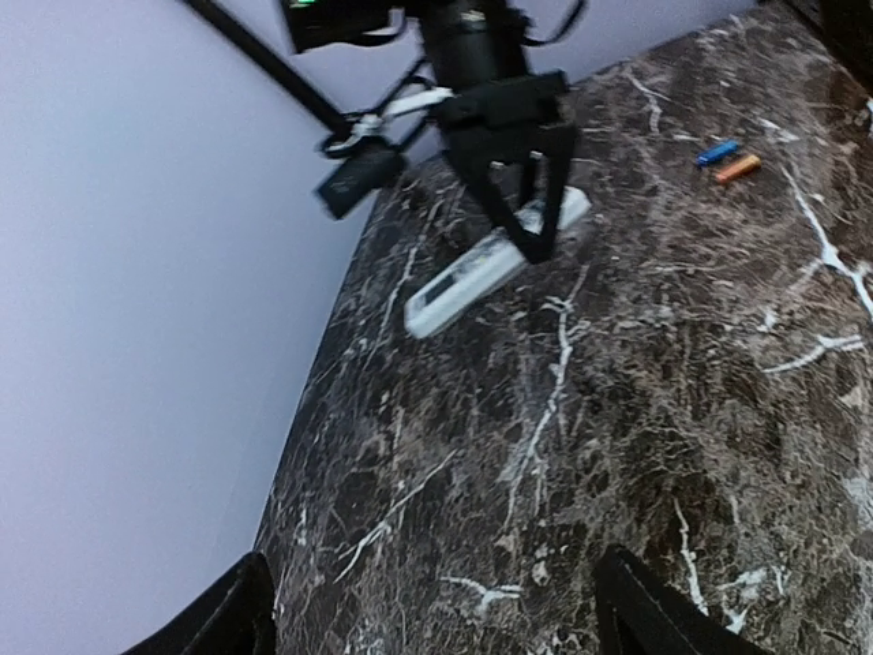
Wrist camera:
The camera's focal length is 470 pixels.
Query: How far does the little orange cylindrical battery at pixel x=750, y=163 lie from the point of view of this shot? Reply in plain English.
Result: Maybe 30.6 centimetres.
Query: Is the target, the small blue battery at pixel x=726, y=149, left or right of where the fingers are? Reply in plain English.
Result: Right, that's it.
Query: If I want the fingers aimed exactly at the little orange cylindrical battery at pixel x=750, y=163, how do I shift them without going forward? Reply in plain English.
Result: Move 26.6 centimetres right and 8.9 centimetres up to align with the little orange cylindrical battery at pixel x=750, y=163.
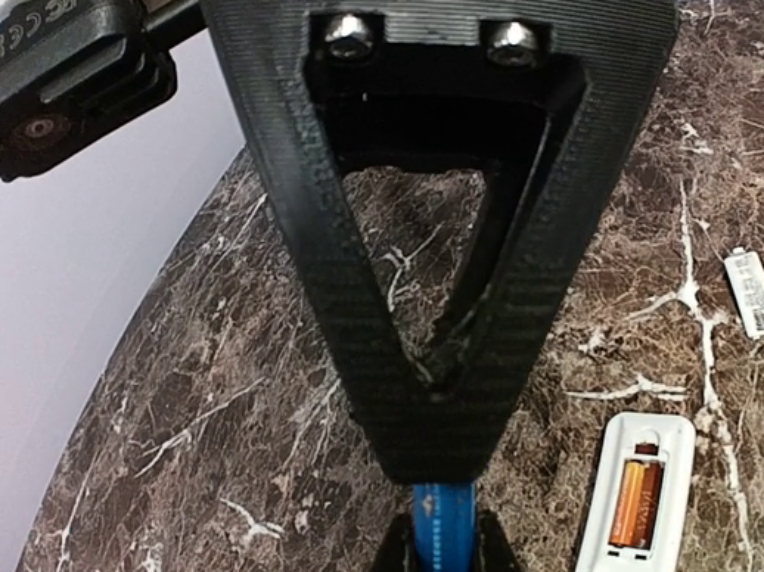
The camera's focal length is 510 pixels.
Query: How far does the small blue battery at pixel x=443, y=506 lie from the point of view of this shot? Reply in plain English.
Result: Maybe 7.2 centimetres.
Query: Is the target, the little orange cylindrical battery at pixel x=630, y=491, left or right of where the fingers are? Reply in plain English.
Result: Right, that's it.
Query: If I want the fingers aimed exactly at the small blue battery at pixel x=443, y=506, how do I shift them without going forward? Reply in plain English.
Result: Move 0.1 centimetres left and 2.3 centimetres up to align with the small blue battery at pixel x=443, y=506.
